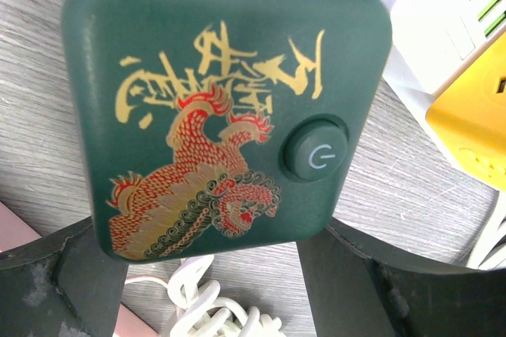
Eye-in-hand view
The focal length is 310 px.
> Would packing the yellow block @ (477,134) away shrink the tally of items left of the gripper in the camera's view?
no
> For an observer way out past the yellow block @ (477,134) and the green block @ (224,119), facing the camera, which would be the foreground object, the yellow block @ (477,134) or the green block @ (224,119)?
the yellow block
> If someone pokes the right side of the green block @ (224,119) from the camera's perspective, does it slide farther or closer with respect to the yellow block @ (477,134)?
farther
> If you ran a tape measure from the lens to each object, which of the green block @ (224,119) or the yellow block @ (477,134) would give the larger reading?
the yellow block
